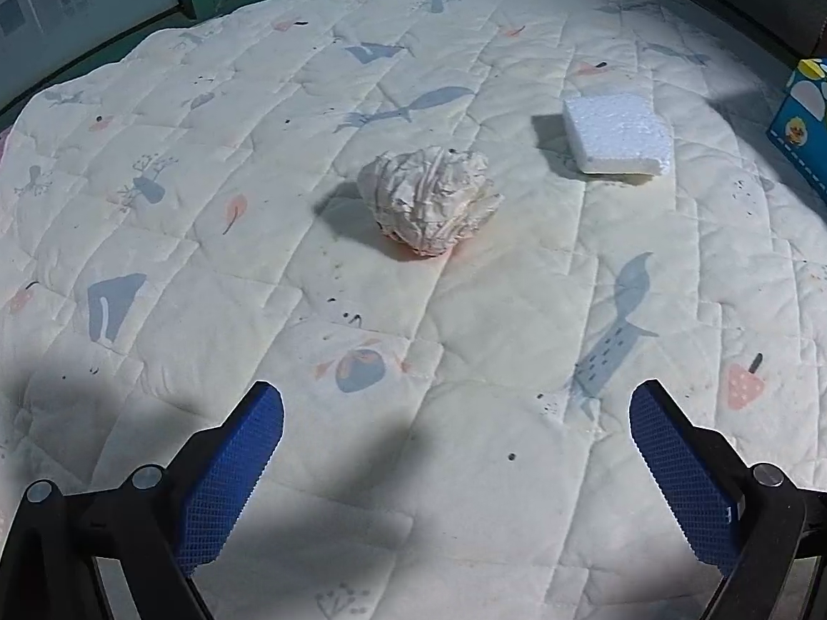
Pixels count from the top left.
What's the actual width across the crumpled white paper ball at 430,199? Roughly is fine. Answer: 0.06 meters
ok so the crumpled white paper ball at 430,199 and the white foam block at 618,133, which one is further away from the camera in this shot Answer: The white foam block
Give me the direct distance from the quilted mat at 239,277 to the white foam block at 618,133. Roughly is fine. Answer: 0.24 meters
